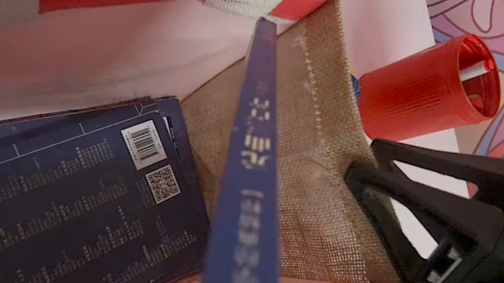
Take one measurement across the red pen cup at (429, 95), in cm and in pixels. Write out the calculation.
Physical size: about 9.9 cm
Endpoints: (419, 53), (438, 131)
Apparent size = sqrt((438 - 419)^2 + (131 - 53)^2) = 80 px
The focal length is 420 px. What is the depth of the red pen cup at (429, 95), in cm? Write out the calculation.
Depth = focal length * physical size / apparent size = 420 * 9.9 / 80 = 52.0 cm
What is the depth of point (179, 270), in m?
0.360
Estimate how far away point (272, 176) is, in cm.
9.6
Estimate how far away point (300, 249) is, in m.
0.287
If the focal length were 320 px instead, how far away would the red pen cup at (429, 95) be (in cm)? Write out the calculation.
Depth = focal length * physical size / apparent size = 320 * 9.9 / 80 = 39.6 cm
